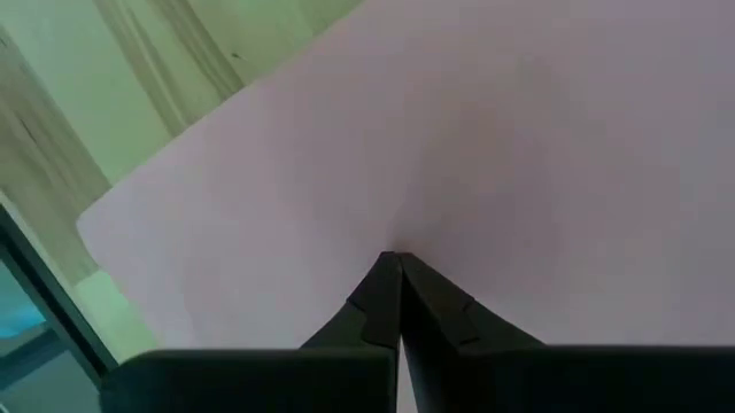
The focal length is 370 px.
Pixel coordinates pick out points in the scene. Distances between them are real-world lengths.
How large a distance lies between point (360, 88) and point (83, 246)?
0.115 m

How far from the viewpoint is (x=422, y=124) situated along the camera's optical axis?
9.5cm

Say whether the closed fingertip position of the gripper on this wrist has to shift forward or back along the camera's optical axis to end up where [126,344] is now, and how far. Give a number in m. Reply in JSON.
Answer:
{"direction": "forward", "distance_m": 0.034}

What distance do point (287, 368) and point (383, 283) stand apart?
0.049 meters

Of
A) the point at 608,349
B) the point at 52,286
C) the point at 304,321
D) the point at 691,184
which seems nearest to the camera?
the point at 608,349

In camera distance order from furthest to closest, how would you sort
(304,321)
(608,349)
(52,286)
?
(52,286), (304,321), (608,349)

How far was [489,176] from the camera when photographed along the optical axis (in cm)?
9.5

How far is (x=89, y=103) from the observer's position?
0.374ft

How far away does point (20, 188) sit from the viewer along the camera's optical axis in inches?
5.16

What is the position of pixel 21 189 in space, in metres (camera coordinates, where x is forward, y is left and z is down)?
(0.131, 0.123, -0.006)

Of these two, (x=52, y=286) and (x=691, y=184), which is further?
(x=52, y=286)

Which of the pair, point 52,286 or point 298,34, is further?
point 52,286

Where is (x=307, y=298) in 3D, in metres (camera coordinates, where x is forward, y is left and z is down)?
(0.119, 0.019, 0.029)

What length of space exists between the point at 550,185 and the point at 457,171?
0.075 ft

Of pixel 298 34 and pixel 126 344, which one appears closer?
pixel 298 34

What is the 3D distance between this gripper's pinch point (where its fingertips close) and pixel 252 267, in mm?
49

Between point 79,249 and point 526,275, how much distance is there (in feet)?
0.493

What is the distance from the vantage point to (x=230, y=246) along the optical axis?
119mm

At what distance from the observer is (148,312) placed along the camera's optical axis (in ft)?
0.446

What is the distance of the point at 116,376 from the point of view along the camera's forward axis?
0.035m

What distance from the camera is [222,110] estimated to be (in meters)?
0.106

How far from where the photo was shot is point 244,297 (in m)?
0.124

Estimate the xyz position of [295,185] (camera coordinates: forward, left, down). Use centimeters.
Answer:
(10.8, 2.1, -0.7)

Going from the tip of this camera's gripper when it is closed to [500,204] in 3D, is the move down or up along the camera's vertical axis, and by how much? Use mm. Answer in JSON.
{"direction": "up", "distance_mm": 19}

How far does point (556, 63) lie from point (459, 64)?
22 millimetres

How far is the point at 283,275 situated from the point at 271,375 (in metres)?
0.085

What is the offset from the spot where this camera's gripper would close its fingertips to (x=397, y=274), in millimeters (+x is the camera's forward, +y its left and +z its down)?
(-21, 3, -3)
